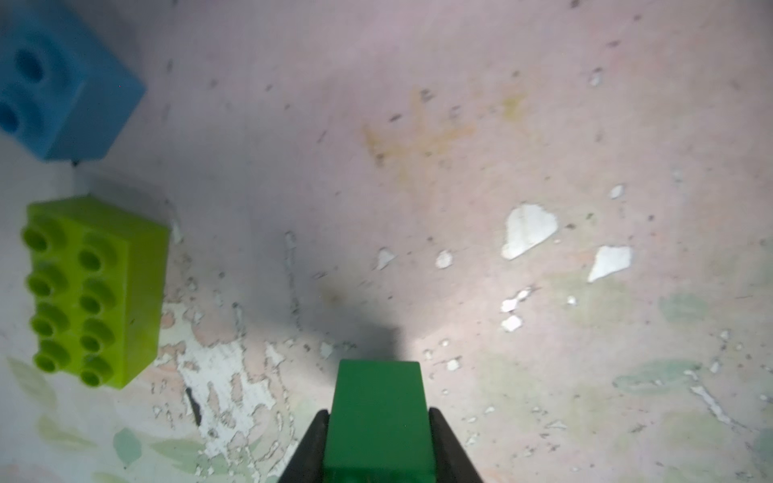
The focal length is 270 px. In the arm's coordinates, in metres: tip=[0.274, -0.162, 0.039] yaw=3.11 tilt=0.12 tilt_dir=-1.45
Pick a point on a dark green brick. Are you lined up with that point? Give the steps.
Dark green brick: pixel (379, 389)
Going straight down, the gripper lands at: (379, 357)
Gap right in the picture ≈ 0.001 m
Gap up in the picture ≈ 0.011 m (measured parallel to the ground, though from here the point appears below the landing spot)
Picture right, in the arm's axes = (cos(yaw), sin(yaw)) = (cos(3.11), sin(3.11)) = (-1.000, 0.032)
Picture up, in the arm's axes = (-sin(yaw), cos(yaw)) = (-0.032, -1.000)
Move = gap right × picture right + gap up × picture up = 0.001 × (-1.000, 0.032) + 0.011 × (-0.032, -1.000) = (-0.001, -0.011) m
Target = tip + move = (0.274, -0.162) + (-0.001, -0.011) = (0.273, -0.173) m
Distance to move = √((-0.001)² + (-0.011)²) = 0.011 m
Lined up (within 0.02 m)? 0.011 < 0.02, so yes
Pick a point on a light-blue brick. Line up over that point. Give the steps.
Light-blue brick: pixel (63, 83)
Going straight down, the gripper lands at: (379, 357)
Gap right in the picture ≈ -0.083 m
Gap up in the picture ≈ 0.097 m
Picture right, in the arm's axes = (cos(yaw), sin(yaw)) = (cos(3.11), sin(3.11)) = (-1.000, 0.032)
Picture up, in the arm's axes = (-sin(yaw), cos(yaw)) = (-0.032, -1.000)
Move = gap right × picture right + gap up × picture up = -0.083 × (-1.000, 0.032) + 0.097 × (-0.032, -1.000) = (0.080, -0.100) m
Target = tip + move = (0.274, -0.162) + (0.080, -0.100) = (0.354, -0.262) m
Distance to move = √(0.080² + (-0.100)²) = 0.128 m
Lined up before the move (within 0.02 m)? 0.128 ≥ 0.02, so no
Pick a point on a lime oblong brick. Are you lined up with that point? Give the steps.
Lime oblong brick: pixel (96, 293)
Going straight down, the gripper lands at: (379, 357)
Gap right in the picture ≈ -0.094 m
Gap up in the picture ≈ 0.040 m
Picture right, in the arm's axes = (cos(yaw), sin(yaw)) = (cos(3.11), sin(3.11)) = (-1.000, 0.032)
Picture up, in the arm's axes = (-sin(yaw), cos(yaw)) = (-0.032, -1.000)
Move = gap right × picture right + gap up × picture up = -0.094 × (-1.000, 0.032) + 0.040 × (-0.032, -1.000) = (0.093, -0.043) m
Target = tip + move = (0.274, -0.162) + (0.093, -0.043) = (0.367, -0.205) m
Distance to move = √(0.093² + (-0.043)²) = 0.102 m
Lined up (within 0.02 m)? 0.102 ≥ 0.02, so no
